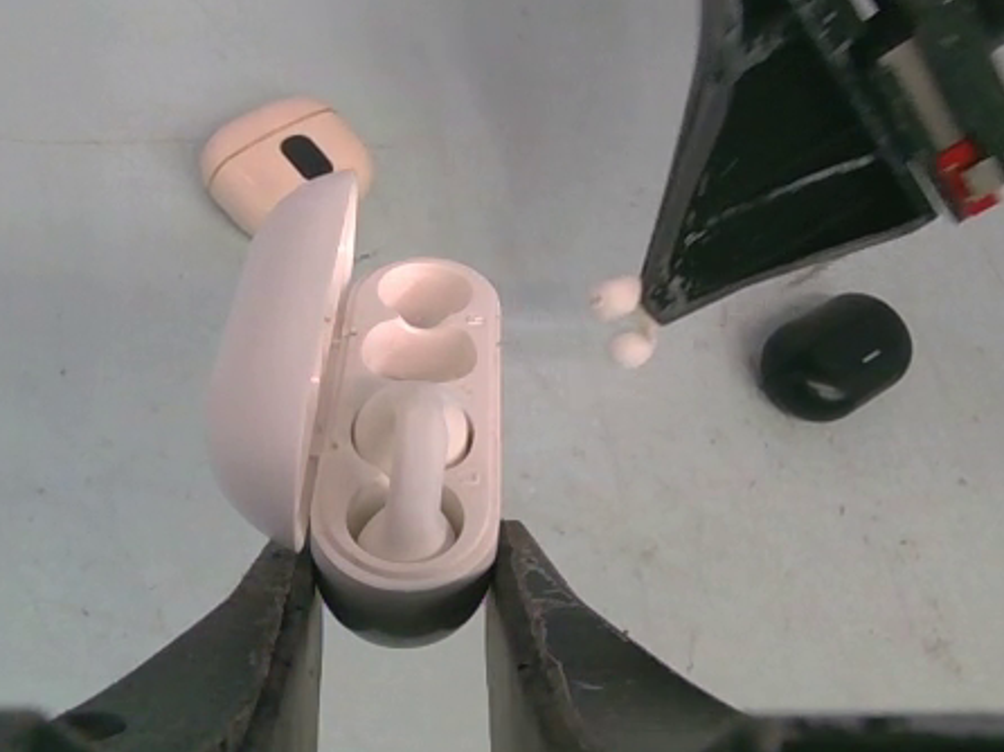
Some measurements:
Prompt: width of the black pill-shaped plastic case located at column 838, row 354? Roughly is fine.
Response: Around 4 centimeters, I'd say.

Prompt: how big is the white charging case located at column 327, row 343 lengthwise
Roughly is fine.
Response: Around 6 centimeters long.

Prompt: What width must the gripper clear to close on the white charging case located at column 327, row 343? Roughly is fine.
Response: Around 4 centimeters across.

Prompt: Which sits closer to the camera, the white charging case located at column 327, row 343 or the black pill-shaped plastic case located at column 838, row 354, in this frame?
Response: The white charging case is nearer.

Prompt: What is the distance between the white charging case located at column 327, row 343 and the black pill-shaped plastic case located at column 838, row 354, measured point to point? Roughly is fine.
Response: Best guess: 27 centimeters.

